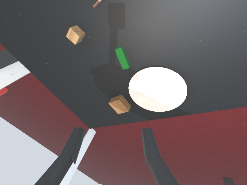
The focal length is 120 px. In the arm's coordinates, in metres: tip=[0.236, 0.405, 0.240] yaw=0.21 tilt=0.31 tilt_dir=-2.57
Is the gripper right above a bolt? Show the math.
Bolt: at (96, 3)
Spot straight below the gripper: (147, 48)
Error right in the picture ≈ -0.131 m
Error up in the picture ≈ 0.092 m
Picture right, in the arm's axes = (cos(yaw), sin(yaw)) = (cos(0.21), sin(0.21)) = (0.978, 0.208)
Picture up, in the arm's axes = (-sin(yaw), cos(yaw)) = (-0.208, 0.978)
Move = error right · picture right + error up · picture up = -0.131 · (0.978, 0.208) + 0.092 · (-0.208, 0.978) = (-0.147, 0.063) m
New position = tip + move = (0.236, 0.405) + (-0.147, 0.063) = (0.089, 0.468) m
Length of the move = √((-0.147)² + 0.063²) = 0.160 m
Lined up (within 0.02 m)? 0.160 ≥ 0.02, so no
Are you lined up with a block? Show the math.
Block: at (122, 57)
Spot straight below the gripper: (147, 48)
Error right in the picture ≈ -0.063 m
Error up in the picture ≈ -0.028 m
Picture right, in the arm's axes = (cos(yaw), sin(yaw)) = (cos(0.21), sin(0.21)) = (0.978, 0.208)
Picture up, in the arm's axes = (-sin(yaw), cos(yaw)) = (-0.208, 0.978)
Move = error right · picture right + error up · picture up = -0.063 · (0.978, 0.208) + (-0.028) · (-0.208, 0.978) = (-0.056, -0.040) m
New position = tip + move = (0.236, 0.405) + (-0.056, -0.040) = (0.180, 0.365) m
Length of the move = √((-0.056)² + (-0.040)²) = 0.069 m
Lined up (within 0.02 m)? 0.069 ≥ 0.02, so no
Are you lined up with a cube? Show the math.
Cube: at (75, 34)
Spot straight below the gripper: (147, 48)
Error right in the picture ≈ -0.192 m
Error up in the picture ≈ 0.026 m
Picture right, in the arm's axes = (cos(yaw), sin(yaw)) = (cos(0.21), sin(0.21)) = (0.978, 0.208)
Picture up, in the arm's axes = (-sin(yaw), cos(yaw)) = (-0.208, 0.978)
Move = error right · picture right + error up · picture up = -0.192 · (0.978, 0.208) + 0.026 · (-0.208, 0.978) = (-0.193, -0.015) m
New position = tip + move = (0.236, 0.405) + (-0.193, -0.015) = (0.043, 0.390) m
Length of the move = √((-0.193)² + (-0.015)²) = 0.194 m
Lined up (within 0.02 m)? 0.194 ≥ 0.02, so no
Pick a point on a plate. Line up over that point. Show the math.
Plate: at (157, 89)
Spot straight below the gripper: (147, 48)
Error right in the picture ≈ 0.053 m
Error up in the picture ≈ -0.125 m
Picture right, in the arm's axes = (cos(yaw), sin(yaw)) = (cos(0.21), sin(0.21)) = (0.978, 0.208)
Picture up, in the arm's axes = (-sin(yaw), cos(yaw)) = (-0.208, 0.978)
Move = error right · picture right + error up · picture up = 0.053 · (0.978, 0.208) + (-0.125) · (-0.208, 0.978) = (0.078, -0.111) m
New position = tip + move = (0.236, 0.405) + (0.078, -0.111) = (0.314, 0.294) m
Length of the move = √(0.078² + (-0.111)²) = 0.136 m
Lined up to begin with (within 0.02 m)? 0.136 ≥ 0.02, so no
